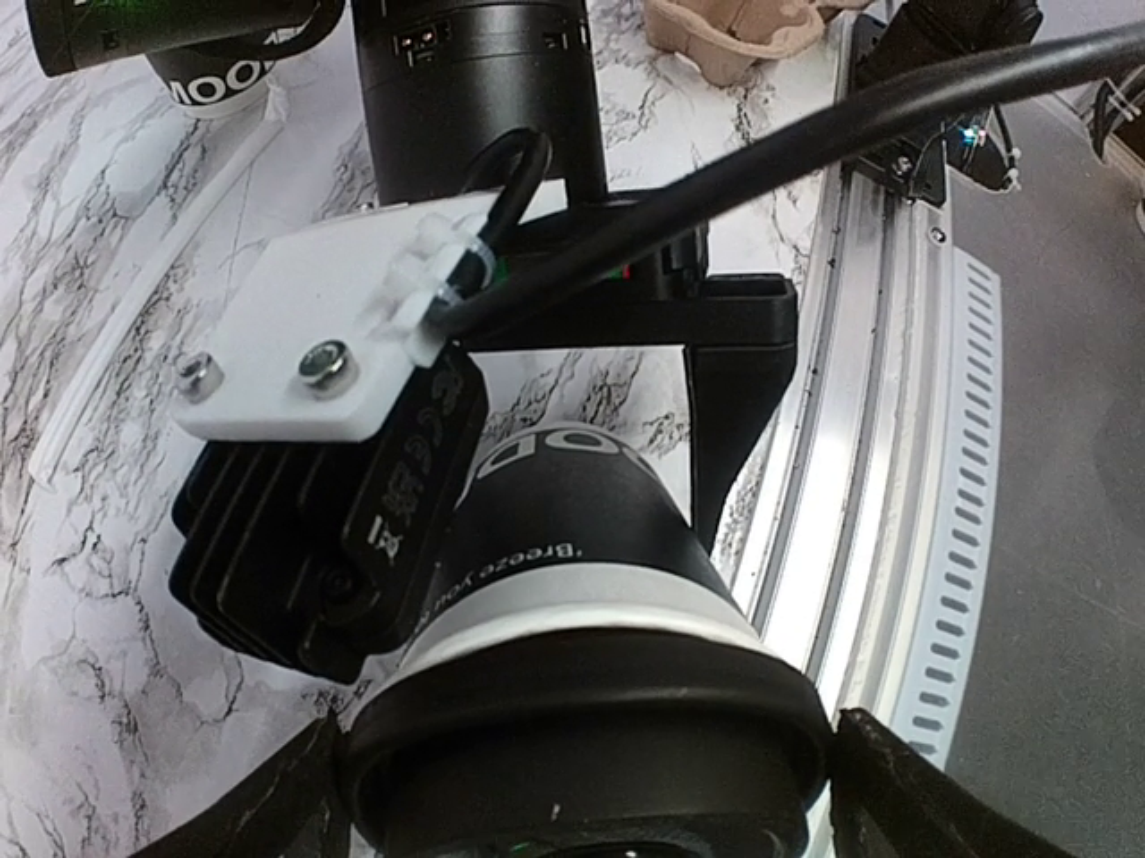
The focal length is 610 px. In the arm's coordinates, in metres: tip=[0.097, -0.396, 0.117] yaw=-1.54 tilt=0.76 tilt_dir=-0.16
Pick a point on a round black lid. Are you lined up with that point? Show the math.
Round black lid: pixel (591, 706)
Spot straight below the gripper: (589, 755)
Gap right in the image ≈ -0.006 m
Gap up in the image ≈ 0.013 m
Image right, in the arm's axes = (cos(yaw), sin(yaw)) = (cos(-1.54), sin(-1.54)) = (0.031, -1.000)
Image up, in the arm's axes = (-sin(yaw), cos(yaw)) = (1.000, 0.031)
Move = gap right × image right + gap up × image up = -0.006 × (0.031, -1.000) + 0.013 × (1.000, 0.031) = (0.013, 0.006) m
New position = tip + move = (0.097, -0.396) + (0.013, 0.006) = (0.110, -0.390) m
Length of the move = √(0.013² + 0.006²) = 0.014 m
Lined up (within 0.02 m)? 0.014 < 0.02, so yes
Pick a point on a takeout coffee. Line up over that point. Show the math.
Takeout coffee: pixel (573, 537)
Spot straight below the gripper: (589, 755)
Gap right in the image ≈ -0.004 m
Gap up in the image ≈ 0.037 m
Image right, in the arm's axes = (cos(yaw), sin(yaw)) = (cos(-1.54), sin(-1.54)) = (0.031, -1.000)
Image up, in the arm's axes = (-sin(yaw), cos(yaw)) = (1.000, 0.031)
Move = gap right × image right + gap up × image up = -0.004 × (0.031, -1.000) + 0.037 × (1.000, 0.031) = (0.037, 0.005) m
New position = tip + move = (0.097, -0.396) + (0.037, 0.005) = (0.134, -0.391) m
Length of the move = √(0.037² + 0.005²) = 0.037 m
Already lined up (within 0.02 m)? 0.037 ≥ 0.02, so no
